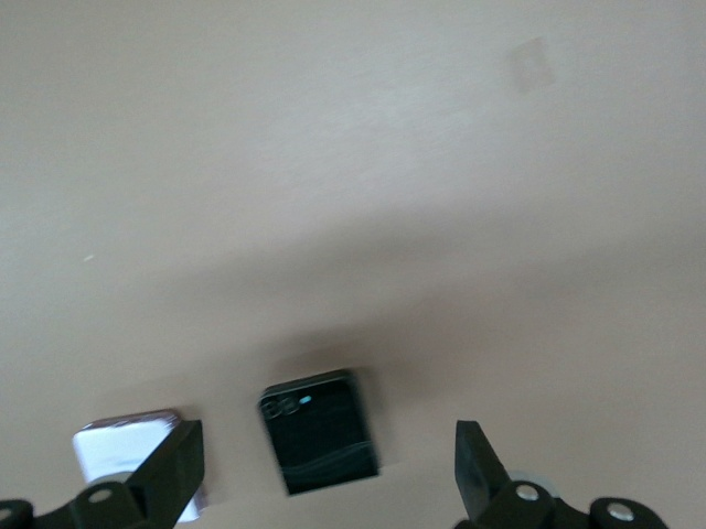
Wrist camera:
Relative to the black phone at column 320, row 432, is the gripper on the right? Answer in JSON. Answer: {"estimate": true}
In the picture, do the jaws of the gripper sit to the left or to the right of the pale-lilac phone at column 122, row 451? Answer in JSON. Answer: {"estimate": "right"}
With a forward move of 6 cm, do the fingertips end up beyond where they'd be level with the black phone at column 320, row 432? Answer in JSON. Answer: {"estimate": false}
